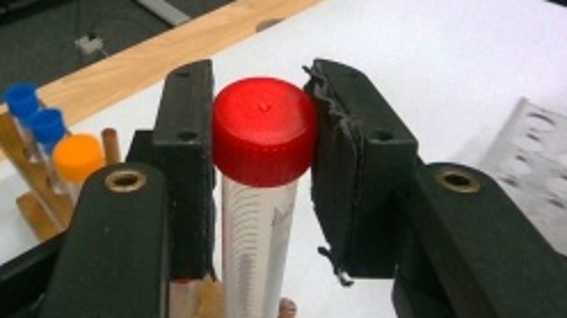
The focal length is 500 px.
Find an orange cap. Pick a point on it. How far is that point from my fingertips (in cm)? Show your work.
Where the fingertips would meet: at (257, 120), depth ≈ 11.4 cm
Orange cap: at (78, 152), depth ≈ 21.4 cm
Ahead = object depth - fingertip depth = 21.4 - 11.4 = 10.0 cm
Right of the fingertips ≈ -6.8 cm
Down from the fingertips ≈ 2.0 cm
Straight-line distance = √(ahead² + right² + down²) = √(10.0² + (-6.8)² + 2.0²) = 12.3 cm
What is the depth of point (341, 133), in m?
0.078
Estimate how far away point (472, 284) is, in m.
0.053
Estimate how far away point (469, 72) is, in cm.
46.8
